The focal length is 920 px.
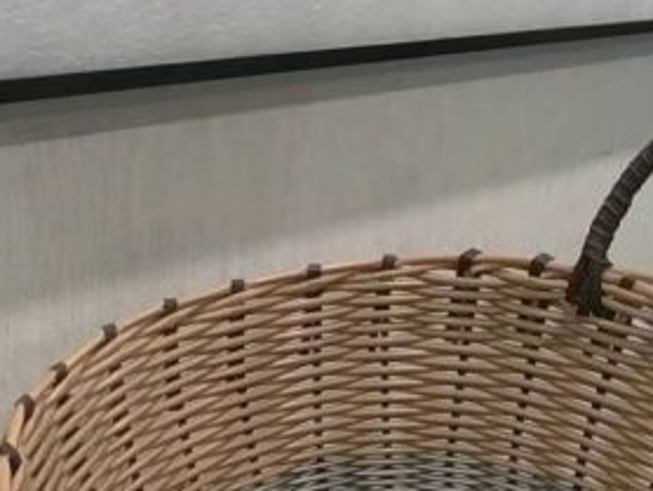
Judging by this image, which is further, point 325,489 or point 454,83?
point 454,83

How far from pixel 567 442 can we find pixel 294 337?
0.507 feet

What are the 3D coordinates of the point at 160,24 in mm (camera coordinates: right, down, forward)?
(-88, -115, 502)

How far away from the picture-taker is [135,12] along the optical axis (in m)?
0.488

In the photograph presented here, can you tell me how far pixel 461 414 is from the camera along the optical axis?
50.7 centimetres

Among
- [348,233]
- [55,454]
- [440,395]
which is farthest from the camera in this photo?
[348,233]

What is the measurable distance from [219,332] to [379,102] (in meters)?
0.261

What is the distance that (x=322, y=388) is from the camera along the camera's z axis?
0.502 m

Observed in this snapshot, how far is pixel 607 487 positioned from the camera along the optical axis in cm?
47.3

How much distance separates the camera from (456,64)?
2.361 ft

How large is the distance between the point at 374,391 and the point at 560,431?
4.00 inches

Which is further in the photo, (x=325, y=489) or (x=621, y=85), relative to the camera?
(x=621, y=85)

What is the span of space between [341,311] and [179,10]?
0.596ft

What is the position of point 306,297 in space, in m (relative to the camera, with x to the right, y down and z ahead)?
(-0.011, 0.028, 0.487)

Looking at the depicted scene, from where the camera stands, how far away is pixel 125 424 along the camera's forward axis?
435 millimetres

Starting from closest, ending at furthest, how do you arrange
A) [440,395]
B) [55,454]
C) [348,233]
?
1. [55,454]
2. [440,395]
3. [348,233]

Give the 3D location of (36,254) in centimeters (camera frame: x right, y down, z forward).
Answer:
(-15.9, 0.6, 50.5)

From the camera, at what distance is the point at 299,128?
2.044 ft

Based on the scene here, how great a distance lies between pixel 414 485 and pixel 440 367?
0.076 meters

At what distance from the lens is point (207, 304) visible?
46.7 centimetres

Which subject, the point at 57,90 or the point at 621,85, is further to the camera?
the point at 621,85

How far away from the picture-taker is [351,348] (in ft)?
1.637

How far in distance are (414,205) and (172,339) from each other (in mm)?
323
